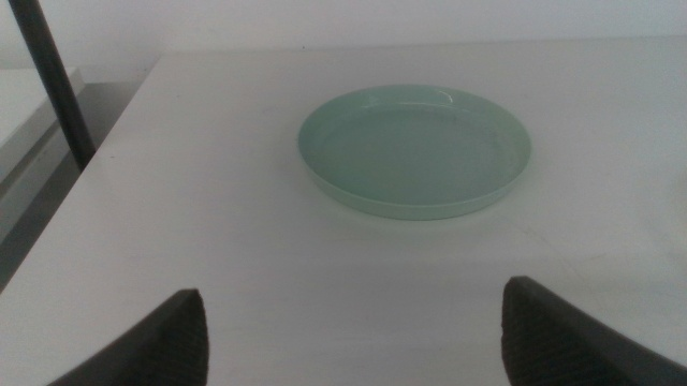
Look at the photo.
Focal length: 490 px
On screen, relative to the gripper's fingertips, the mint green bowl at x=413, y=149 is higher.
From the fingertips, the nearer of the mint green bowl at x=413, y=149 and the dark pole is the mint green bowl.
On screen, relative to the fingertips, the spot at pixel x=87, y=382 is lower.
